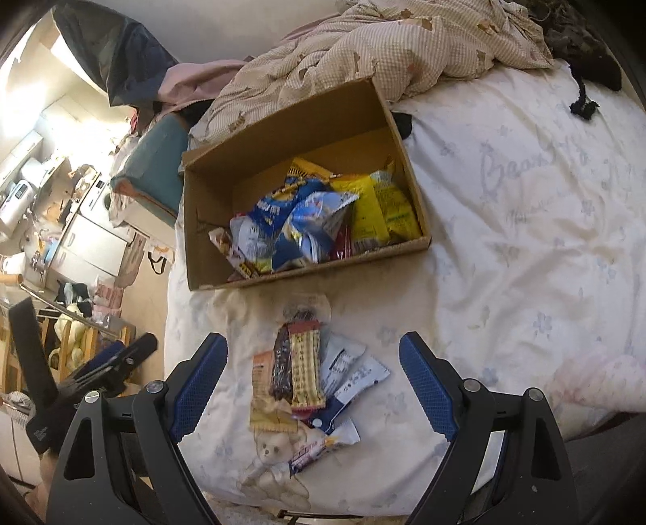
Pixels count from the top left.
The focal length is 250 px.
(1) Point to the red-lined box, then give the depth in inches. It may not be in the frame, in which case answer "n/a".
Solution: n/a
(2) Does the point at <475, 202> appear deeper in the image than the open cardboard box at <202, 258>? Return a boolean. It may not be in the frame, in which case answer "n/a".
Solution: False
